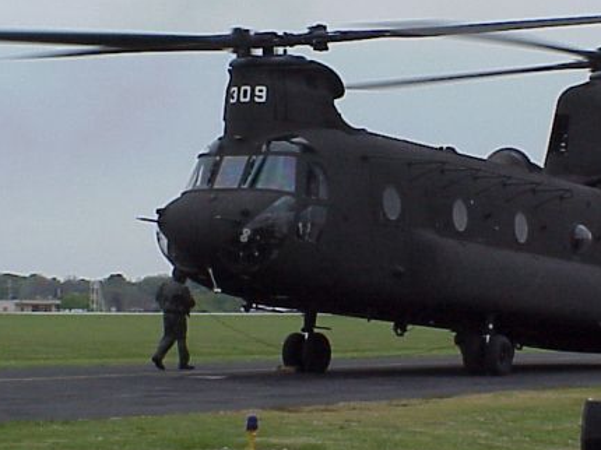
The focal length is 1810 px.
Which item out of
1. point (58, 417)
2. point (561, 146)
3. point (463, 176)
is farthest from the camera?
point (561, 146)

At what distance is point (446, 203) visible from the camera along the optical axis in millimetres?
33766

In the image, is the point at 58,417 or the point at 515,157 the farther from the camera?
the point at 515,157

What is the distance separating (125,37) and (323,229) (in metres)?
4.99

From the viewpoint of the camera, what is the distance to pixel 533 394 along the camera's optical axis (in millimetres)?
27342

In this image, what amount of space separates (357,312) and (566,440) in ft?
40.8

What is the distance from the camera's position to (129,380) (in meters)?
29.5

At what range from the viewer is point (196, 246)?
2966 centimetres

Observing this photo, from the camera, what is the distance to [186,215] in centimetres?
2982

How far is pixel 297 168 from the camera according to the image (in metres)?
30.3

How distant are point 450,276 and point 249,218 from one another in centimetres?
508

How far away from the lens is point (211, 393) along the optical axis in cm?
2651

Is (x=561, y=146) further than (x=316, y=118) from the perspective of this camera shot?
Yes

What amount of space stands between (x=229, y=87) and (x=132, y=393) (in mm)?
7244

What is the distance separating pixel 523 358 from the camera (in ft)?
160

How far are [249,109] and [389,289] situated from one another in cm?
418

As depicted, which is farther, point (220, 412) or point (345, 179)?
point (345, 179)

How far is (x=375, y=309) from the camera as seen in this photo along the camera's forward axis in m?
33.0

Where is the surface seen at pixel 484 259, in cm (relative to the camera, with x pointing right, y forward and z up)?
(346, 3406, -65)

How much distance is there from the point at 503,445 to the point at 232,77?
12.9m

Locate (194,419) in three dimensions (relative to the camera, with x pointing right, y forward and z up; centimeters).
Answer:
(-123, 2116, -227)

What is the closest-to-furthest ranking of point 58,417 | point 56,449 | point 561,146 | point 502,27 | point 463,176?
point 56,449 → point 58,417 → point 502,27 → point 463,176 → point 561,146

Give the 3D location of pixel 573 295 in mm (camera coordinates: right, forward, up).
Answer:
(5522, 36469, -1428)
